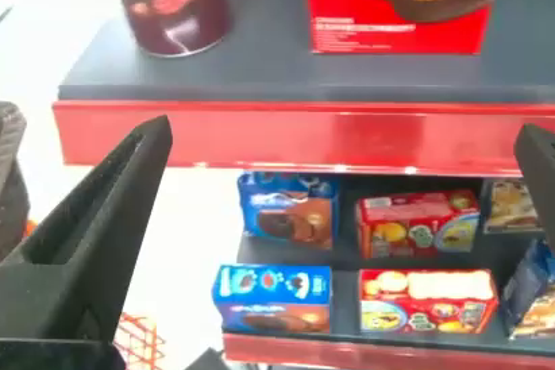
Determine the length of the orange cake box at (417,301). About 5.9 in
